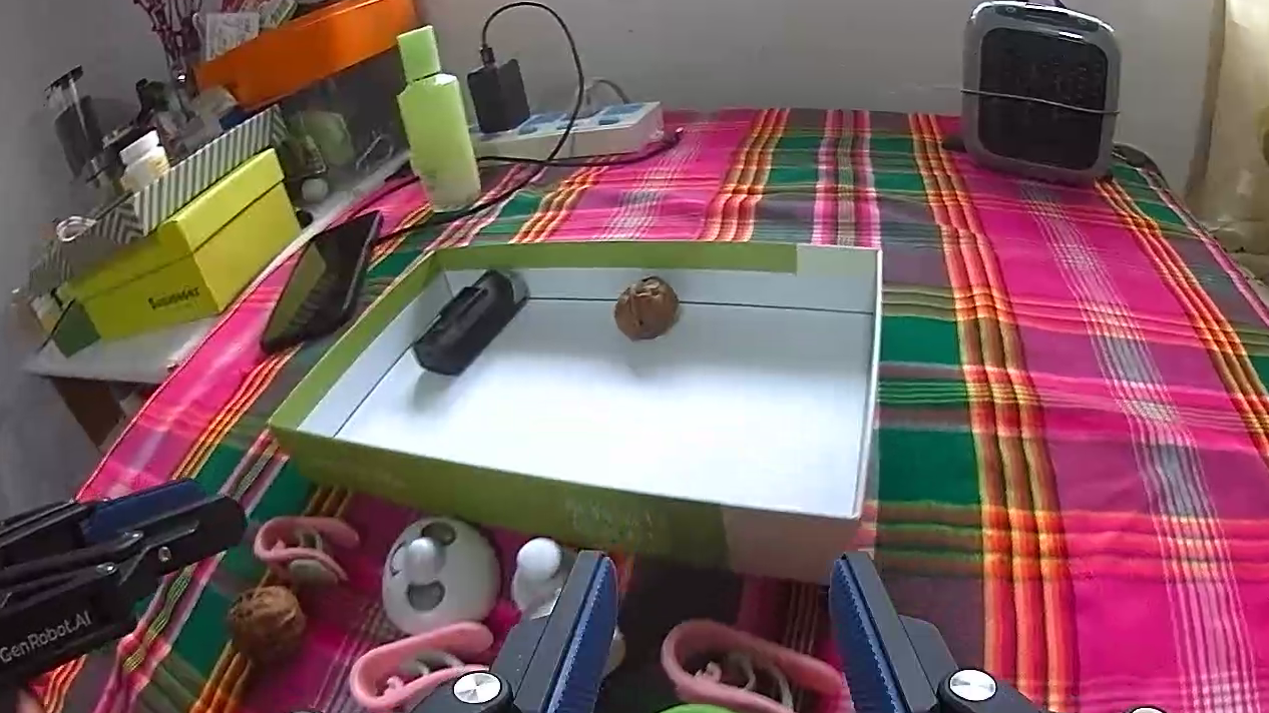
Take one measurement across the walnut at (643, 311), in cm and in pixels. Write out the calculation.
Physical size ≈ 3.0 cm
Opposite edges: (617, 326), (675, 293)
Size in pixels = √((675 - 617)² + (326 - 293)²) = 67 px
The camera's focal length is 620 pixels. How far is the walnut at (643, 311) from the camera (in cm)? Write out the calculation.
Distance from the camera = focal length · physical size / size in pixels = 620 · 3.0 / 67 = 27.8 cm
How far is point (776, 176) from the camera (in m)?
0.42
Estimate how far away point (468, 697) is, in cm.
7.4
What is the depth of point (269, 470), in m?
0.25
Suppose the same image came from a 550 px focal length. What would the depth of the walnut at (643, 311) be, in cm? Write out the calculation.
Distance from the camera = focal length · physical size / size in pixels = 550 · 3.0 / 67 = 24.6 cm
